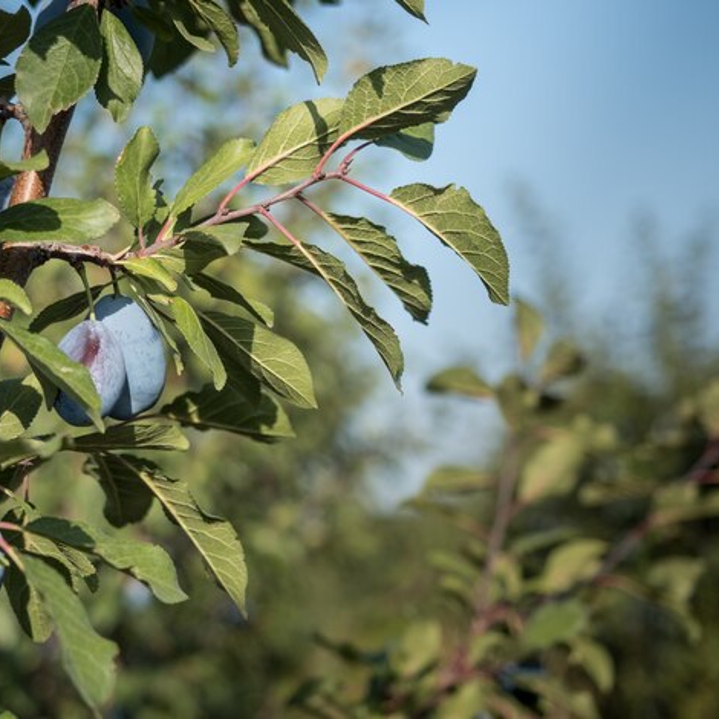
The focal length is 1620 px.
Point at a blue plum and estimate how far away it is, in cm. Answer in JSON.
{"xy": [135, 354], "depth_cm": 59.5}
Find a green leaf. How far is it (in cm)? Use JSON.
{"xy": [344, 294], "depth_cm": 60.4}
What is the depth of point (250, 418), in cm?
66.0
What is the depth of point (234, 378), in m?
0.65
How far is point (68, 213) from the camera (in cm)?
56.7
